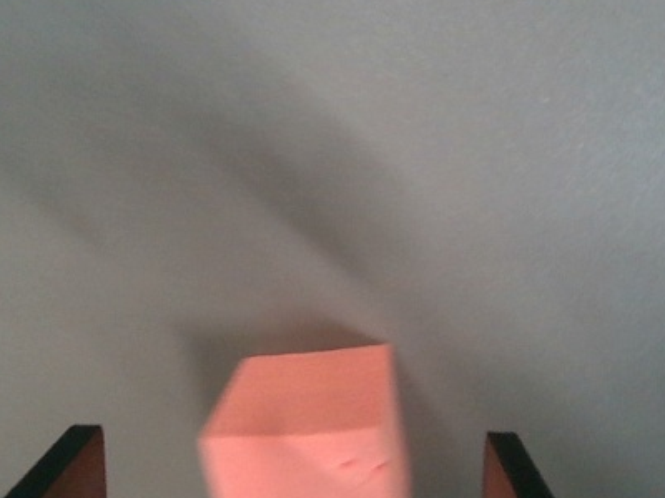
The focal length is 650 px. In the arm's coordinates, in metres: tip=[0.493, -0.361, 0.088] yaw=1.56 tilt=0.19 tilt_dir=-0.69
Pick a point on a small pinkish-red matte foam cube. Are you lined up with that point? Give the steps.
Small pinkish-red matte foam cube: at (303, 442)
Where the gripper would land: (339, 324)
Offset right in the picture ≈ -0.005 m
Offset up in the picture ≈ -0.015 m
Picture right, in the arm's axes = (cos(yaw), sin(yaw)) = (cos(1.56), sin(1.56)) = (0.011, 1.000)
Picture up, in the arm's axes = (-sin(yaw), cos(yaw)) = (-1.000, 0.011)
Move = offset right · picture right + offset up · picture up = -0.005 · (0.011, 1.000) + (-0.015) · (-1.000, 0.011) = (0.015, -0.005) m
Target = tip + move = (0.493, -0.361) + (0.015, -0.005) = (0.508, -0.366) m
Distance to move = √(0.015² + (-0.005)²) = 0.016 m
Lined up (within 0.02 m)? 0.016 < 0.02, so yes
